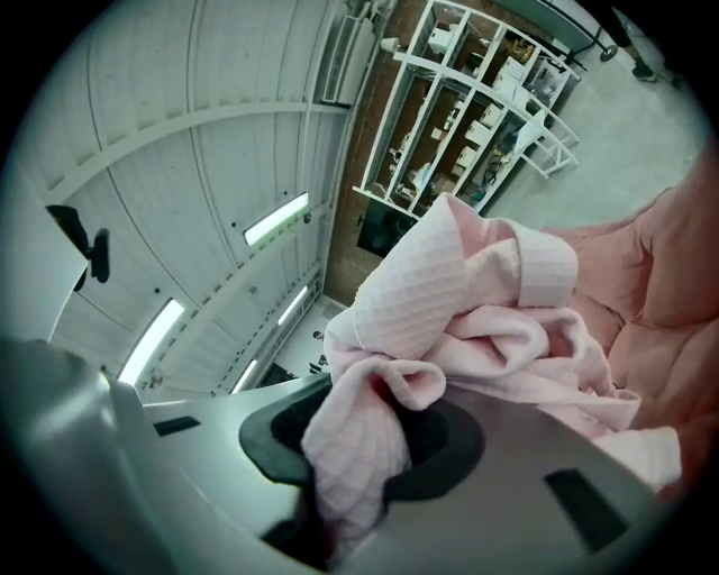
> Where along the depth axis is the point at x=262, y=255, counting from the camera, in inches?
Approx. 113.2 in
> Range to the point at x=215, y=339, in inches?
Approx. 101.6 in
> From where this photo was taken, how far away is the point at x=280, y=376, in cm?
Approx. 540.6 cm
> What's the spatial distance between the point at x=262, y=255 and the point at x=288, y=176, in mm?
Approx. 1495 mm
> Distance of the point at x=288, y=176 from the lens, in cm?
Approx. 248.5 cm
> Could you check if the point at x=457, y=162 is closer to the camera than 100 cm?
Nope
